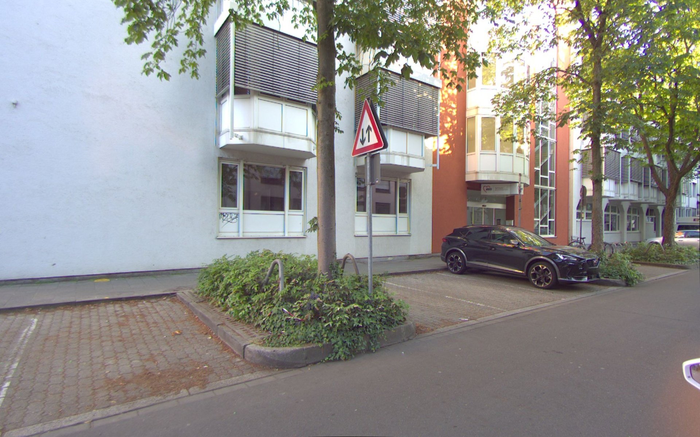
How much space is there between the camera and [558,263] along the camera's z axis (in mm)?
8850

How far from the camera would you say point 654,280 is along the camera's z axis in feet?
33.9

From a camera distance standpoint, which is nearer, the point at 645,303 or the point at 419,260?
the point at 645,303

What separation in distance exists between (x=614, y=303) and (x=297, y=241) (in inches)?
319

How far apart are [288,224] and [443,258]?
5090 millimetres

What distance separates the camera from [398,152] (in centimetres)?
1222

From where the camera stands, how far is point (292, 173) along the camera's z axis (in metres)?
14.0

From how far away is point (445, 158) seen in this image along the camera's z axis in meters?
15.9

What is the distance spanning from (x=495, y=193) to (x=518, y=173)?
11.0 feet

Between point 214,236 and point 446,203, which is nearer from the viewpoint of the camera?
point 214,236

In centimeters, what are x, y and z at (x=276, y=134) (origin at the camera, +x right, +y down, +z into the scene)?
(-202, -222, 954)

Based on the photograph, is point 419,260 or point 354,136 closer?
point 354,136

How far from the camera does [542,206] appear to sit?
72.6 feet

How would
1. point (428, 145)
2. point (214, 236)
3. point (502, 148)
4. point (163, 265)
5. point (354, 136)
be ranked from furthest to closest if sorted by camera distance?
point (502, 148)
point (428, 145)
point (214, 236)
point (163, 265)
point (354, 136)

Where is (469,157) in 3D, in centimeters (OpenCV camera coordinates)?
(535, -282, 1646)

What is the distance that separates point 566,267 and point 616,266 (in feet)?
9.20

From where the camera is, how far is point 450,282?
9.25 metres

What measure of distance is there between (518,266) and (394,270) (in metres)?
3.34

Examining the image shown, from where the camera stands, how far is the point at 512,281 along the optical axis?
976 centimetres

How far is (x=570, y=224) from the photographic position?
23022 millimetres

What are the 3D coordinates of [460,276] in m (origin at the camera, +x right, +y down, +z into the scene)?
(3.08, 1.54, 10.25)

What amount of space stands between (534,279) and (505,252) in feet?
3.25

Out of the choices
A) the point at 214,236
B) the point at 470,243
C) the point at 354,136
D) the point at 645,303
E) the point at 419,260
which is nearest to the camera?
the point at 354,136
